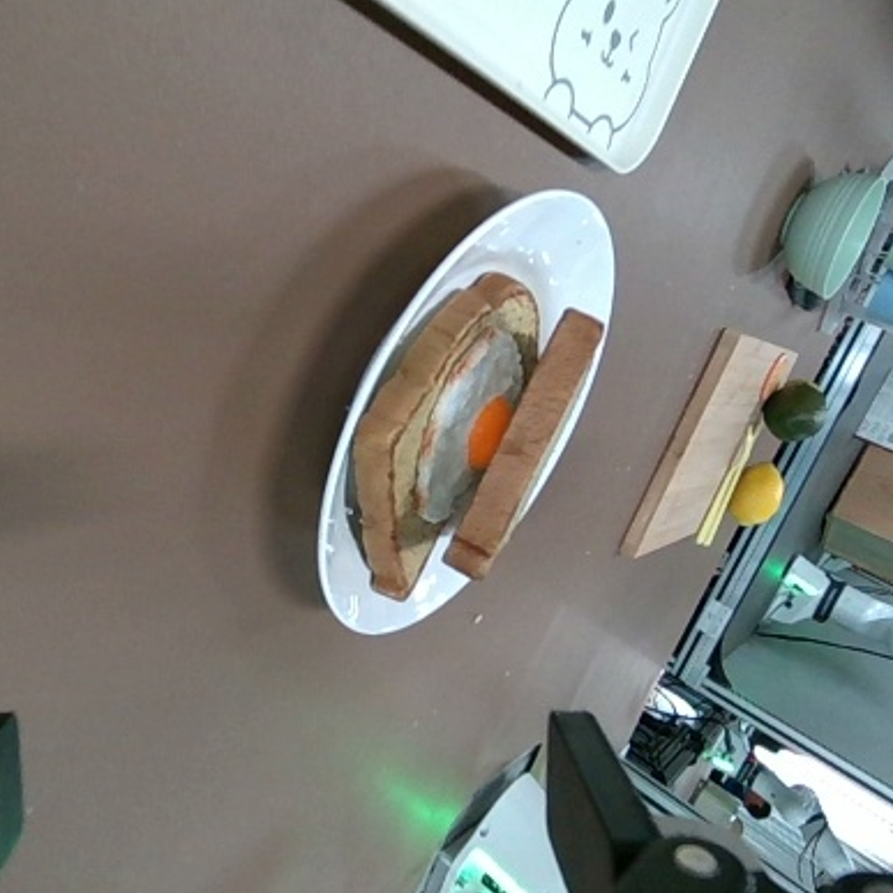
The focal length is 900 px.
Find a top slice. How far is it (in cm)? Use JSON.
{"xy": [541, 444], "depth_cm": 35.4}
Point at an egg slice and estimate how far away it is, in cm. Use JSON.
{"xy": [474, 434], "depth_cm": 39.2}
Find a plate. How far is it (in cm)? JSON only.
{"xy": [548, 245], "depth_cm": 41.0}
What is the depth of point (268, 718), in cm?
44.8
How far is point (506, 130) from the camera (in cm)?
38.5
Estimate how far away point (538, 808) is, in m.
0.878
